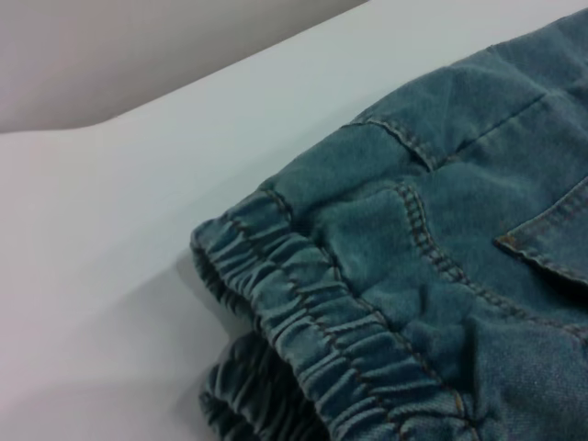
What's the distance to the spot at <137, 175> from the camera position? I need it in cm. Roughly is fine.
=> about 28 cm
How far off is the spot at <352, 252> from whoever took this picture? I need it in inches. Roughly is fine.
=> about 9 in
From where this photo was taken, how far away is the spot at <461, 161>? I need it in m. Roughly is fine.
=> about 0.28 m
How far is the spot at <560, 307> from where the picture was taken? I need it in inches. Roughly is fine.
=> about 10 in
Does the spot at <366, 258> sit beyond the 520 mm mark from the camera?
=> no
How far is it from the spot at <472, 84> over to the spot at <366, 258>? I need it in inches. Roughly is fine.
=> about 5 in
